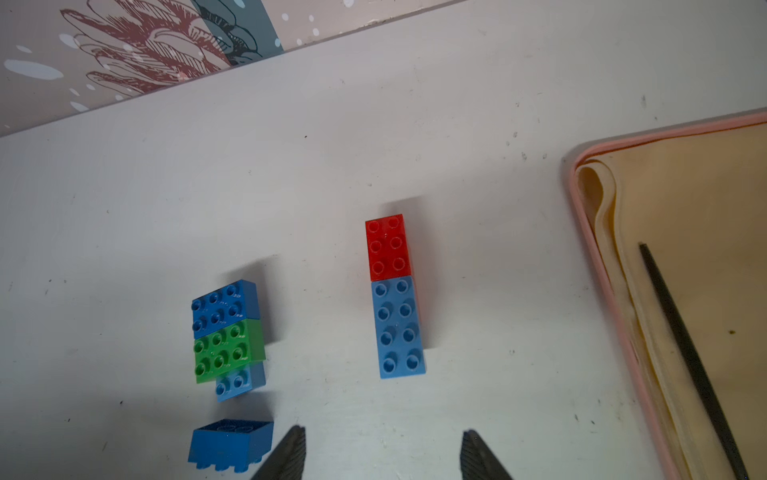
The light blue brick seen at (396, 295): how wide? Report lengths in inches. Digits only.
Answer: 1.2
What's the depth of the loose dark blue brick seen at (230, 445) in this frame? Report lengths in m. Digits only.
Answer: 0.196
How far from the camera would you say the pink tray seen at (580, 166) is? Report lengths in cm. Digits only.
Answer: 22.1
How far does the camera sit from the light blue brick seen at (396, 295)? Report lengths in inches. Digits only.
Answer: 7.8
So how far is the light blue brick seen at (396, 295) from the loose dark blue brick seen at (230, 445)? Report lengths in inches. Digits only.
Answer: 6.3
